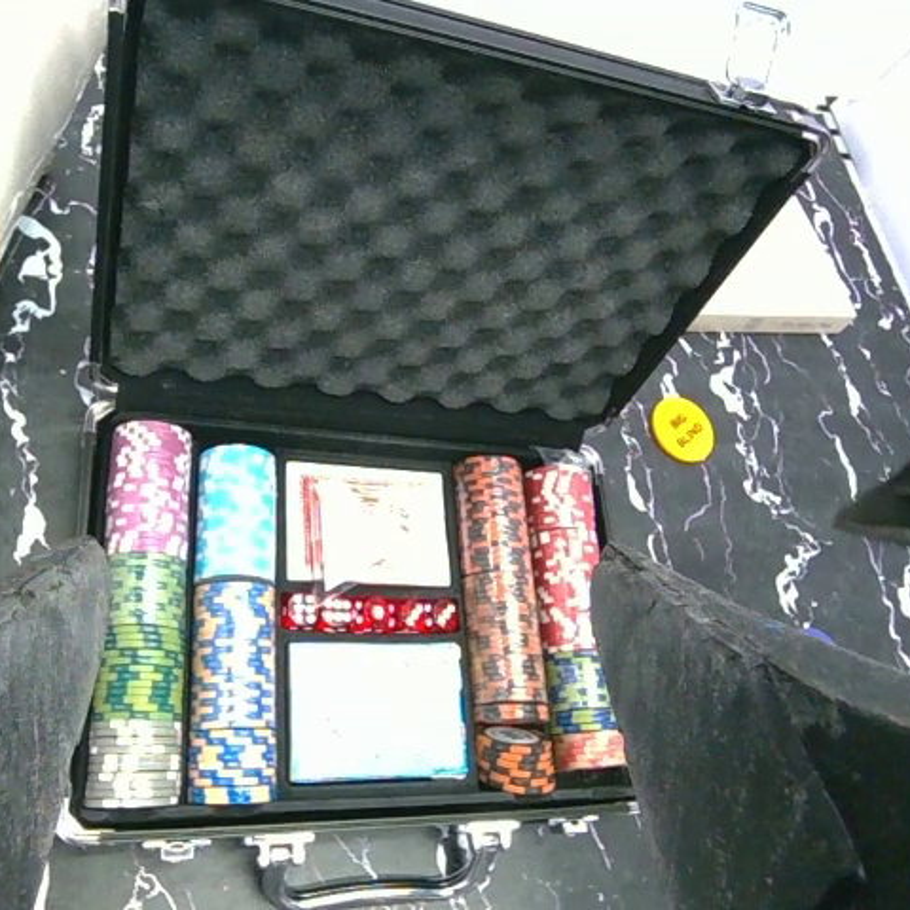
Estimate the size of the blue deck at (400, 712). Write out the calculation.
Physical span ~ 9.2 cm
Opposite edges: (287, 712), (465, 712)
Span in pixels = 465 - 287 = 178 px
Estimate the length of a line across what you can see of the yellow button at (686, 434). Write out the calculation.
Physical span ~ 5.1 cm
Opposite edges: (655, 403), (708, 456)
Span in pixels = sqrt((708 - 655)**2 + (456 - 403)**2) = 75 px
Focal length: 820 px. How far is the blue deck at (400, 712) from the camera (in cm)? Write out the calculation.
Distance from the camera = focal length * physical span / span in pixels = 820 * 9.2 / 178 = 42.4 cm
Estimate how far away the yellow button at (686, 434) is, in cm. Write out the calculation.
Distance from the camera = focal length * physical span / span in pixels = 820 * 5.1 / 75 = 55.8 cm
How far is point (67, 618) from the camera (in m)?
0.126
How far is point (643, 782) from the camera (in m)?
0.120
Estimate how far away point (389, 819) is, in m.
0.381
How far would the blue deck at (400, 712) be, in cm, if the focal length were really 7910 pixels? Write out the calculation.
Distance from the camera = focal length * physical span / span in pixels = 7910 * 9.2 / 178 = 408.8 cm
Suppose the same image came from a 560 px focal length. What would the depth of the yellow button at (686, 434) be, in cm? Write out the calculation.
Distance from the camera = focal length * physical span / span in pixels = 560 * 5.1 / 75 = 38.1 cm
